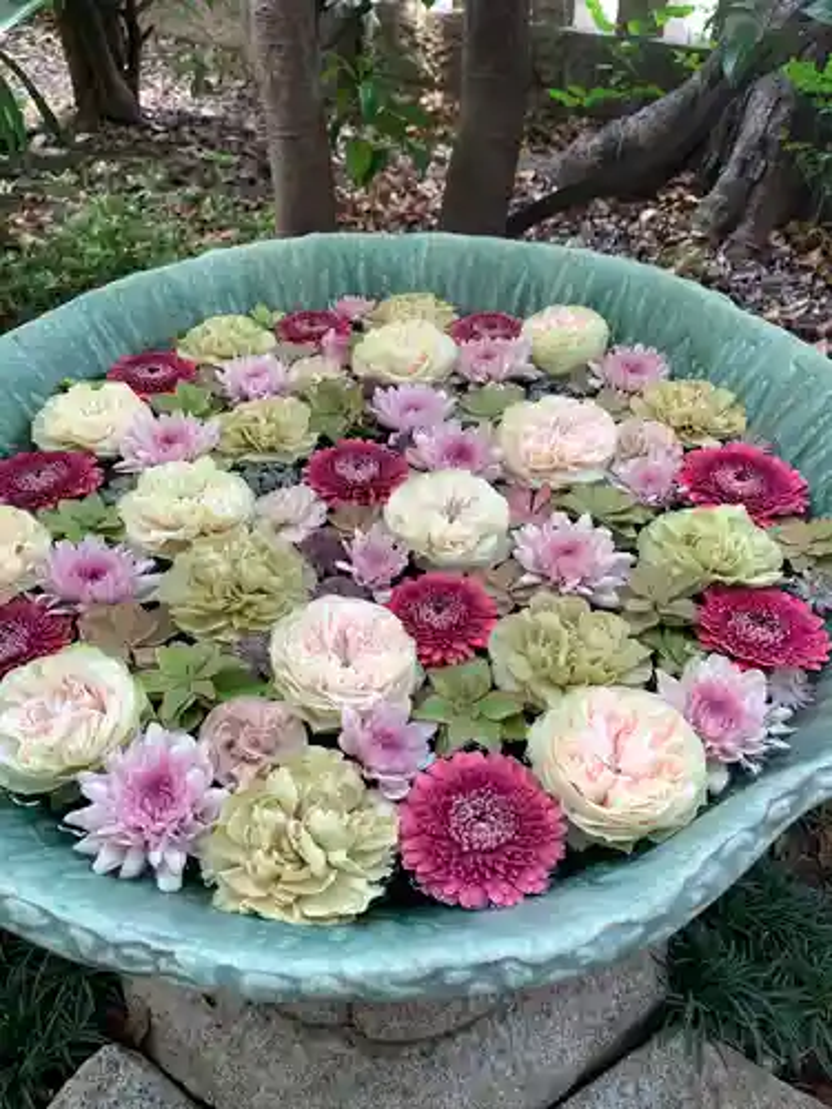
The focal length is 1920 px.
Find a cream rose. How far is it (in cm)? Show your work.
Location: (620, 764)
Opposite edges: (540, 717), (697, 810)
Apparent size = √((697 − 540)² + (810 − 717)²) = 182 px
Physical size ≈ 9.2 cm
Distance from the camera = focal length × physical size / apparent size = 1920 × 9.2 / 182 = 97.1 cm
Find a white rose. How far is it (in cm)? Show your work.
Location: (342, 659)
Opposite edges: (271, 659), (416, 657)
Apparent size = √((416 − 271)² + (659 − 657)²) = 145 px
Physical size ≈ 7.7 cm
Distance from the camera = focal length × physical size / apparent size = 1920 × 7.7 / 145 = 102.0 cm
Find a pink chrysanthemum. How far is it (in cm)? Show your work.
Location: (149, 808)
Opposite edges: (105, 872), (194, 739)
Apparent size = √((194 − 105)² + (872 − 739)²) = 160 px
Physical size ≈ 8.0 cm
Distance from the camera = focal length × physical size / apparent size = 1920 × 8.0 / 160 = 96.0 cm
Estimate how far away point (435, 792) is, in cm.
96.9
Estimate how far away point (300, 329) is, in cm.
140.7
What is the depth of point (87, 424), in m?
1.256
